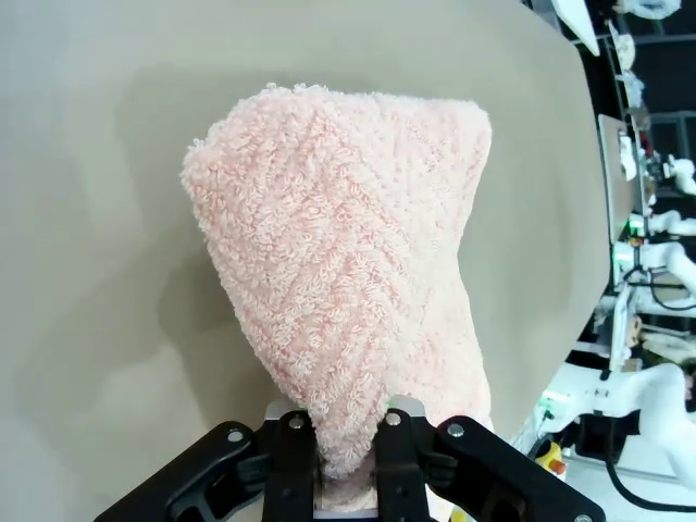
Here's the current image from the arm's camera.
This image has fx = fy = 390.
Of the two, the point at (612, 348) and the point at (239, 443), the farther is the point at (612, 348).
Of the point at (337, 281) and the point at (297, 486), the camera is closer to the point at (297, 486).
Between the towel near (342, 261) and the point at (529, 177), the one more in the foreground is the towel near (342, 261).
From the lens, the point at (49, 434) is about 0.126m away.
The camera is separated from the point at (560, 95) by 0.572m.
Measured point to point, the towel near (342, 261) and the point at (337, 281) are 0.005m apart.
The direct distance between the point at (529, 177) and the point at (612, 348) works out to 1.777m.
